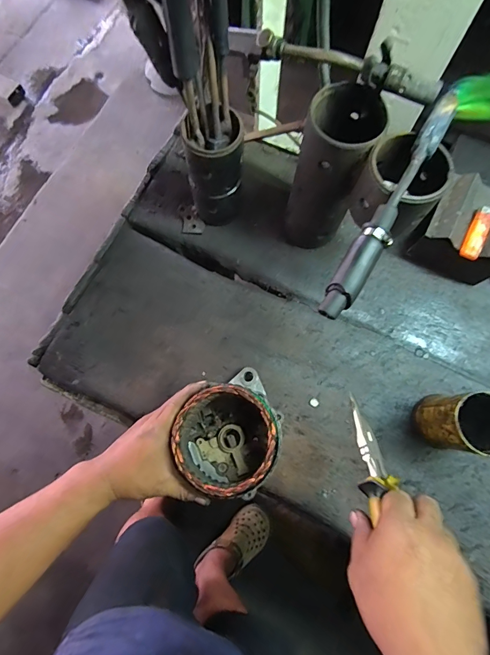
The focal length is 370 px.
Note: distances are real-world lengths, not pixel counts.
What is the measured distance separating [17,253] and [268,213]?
1.447m

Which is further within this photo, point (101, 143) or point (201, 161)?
point (101, 143)

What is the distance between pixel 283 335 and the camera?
1.921 ft

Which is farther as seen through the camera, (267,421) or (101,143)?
(101,143)

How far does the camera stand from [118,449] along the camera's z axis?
46.2 centimetres

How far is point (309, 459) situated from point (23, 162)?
2.237 metres

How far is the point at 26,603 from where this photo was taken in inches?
48.02

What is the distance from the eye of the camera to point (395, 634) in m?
0.271

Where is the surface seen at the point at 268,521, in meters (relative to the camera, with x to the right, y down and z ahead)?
(0.078, 0.650, 1.242)

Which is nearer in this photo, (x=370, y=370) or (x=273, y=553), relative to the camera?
(x=370, y=370)

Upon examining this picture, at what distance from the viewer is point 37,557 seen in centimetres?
38.4

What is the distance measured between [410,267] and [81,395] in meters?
0.573

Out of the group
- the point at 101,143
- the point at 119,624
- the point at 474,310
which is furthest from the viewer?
the point at 101,143

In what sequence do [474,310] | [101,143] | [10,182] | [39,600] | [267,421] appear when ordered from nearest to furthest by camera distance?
[267,421] → [474,310] → [39,600] → [101,143] → [10,182]

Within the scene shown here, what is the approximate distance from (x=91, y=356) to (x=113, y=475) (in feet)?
0.690

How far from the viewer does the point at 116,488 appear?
43.7 cm

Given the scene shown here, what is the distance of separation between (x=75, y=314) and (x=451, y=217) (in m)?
0.588

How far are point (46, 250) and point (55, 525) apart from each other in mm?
1585

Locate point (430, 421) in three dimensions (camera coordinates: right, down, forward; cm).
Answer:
(24.8, 12.5, 49.6)

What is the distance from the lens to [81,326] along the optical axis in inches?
23.06

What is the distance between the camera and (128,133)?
1.774 m

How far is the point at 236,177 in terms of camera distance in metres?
0.523

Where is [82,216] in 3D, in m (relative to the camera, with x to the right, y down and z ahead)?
(-0.788, -0.538, 1.773)
